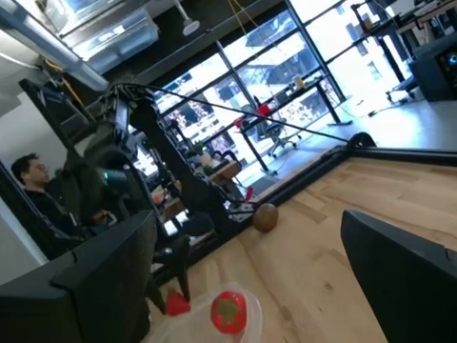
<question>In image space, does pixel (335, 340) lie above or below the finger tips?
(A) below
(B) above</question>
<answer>A</answer>
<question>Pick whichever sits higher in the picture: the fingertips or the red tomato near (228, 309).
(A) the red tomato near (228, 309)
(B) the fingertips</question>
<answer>B</answer>
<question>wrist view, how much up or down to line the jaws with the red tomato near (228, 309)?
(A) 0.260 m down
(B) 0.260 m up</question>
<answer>A</answer>
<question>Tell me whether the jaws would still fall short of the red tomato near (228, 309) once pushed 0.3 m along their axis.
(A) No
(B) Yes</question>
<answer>A</answer>
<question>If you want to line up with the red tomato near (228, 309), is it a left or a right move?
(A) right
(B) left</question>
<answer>B</answer>
